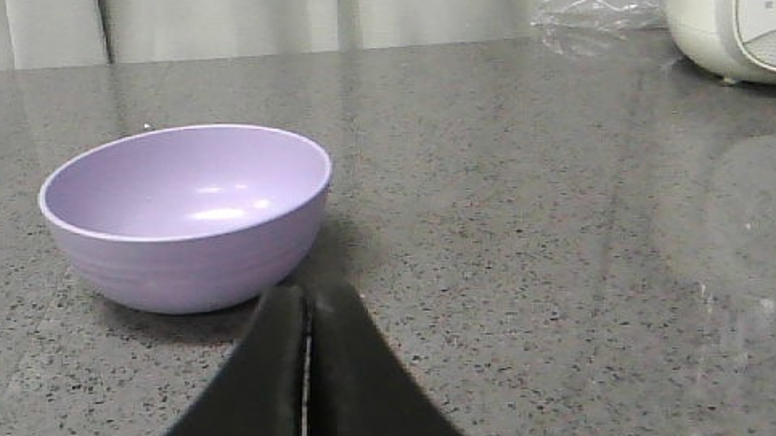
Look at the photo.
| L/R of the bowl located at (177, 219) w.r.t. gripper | left |
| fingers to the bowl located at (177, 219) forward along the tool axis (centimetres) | 27.6 |
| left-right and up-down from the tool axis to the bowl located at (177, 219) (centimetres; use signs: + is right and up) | -6.7, -11.4 |
